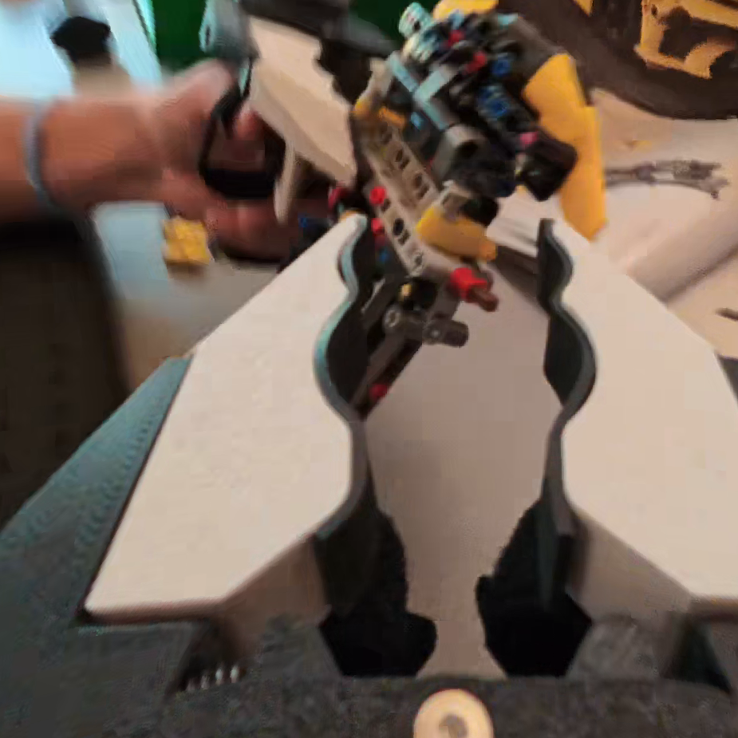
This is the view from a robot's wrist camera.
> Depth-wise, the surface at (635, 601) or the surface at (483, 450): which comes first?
surface at (635, 601)
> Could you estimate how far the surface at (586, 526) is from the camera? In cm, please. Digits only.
6.9
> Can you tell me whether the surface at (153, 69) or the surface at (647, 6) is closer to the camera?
surface at (647, 6)
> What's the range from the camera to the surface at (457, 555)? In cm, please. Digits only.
27.3
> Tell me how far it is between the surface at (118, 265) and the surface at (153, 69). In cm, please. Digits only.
28.8
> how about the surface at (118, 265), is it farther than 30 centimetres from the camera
Yes.
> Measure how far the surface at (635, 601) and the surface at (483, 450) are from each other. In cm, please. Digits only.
23.8
